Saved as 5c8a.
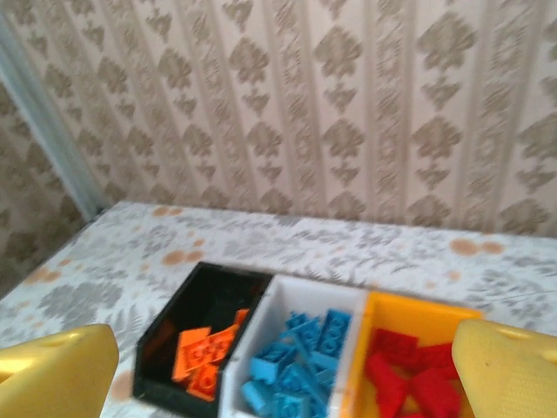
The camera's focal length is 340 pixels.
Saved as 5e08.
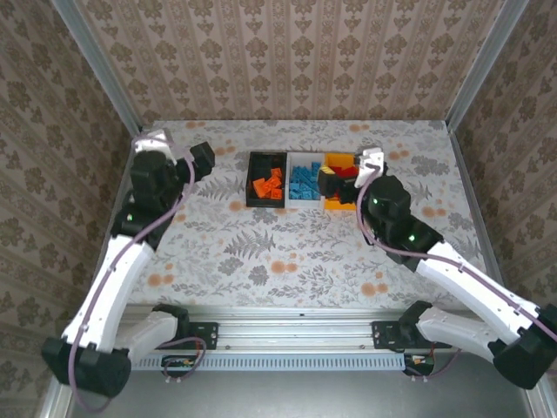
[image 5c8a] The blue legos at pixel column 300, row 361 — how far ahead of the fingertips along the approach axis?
206 mm

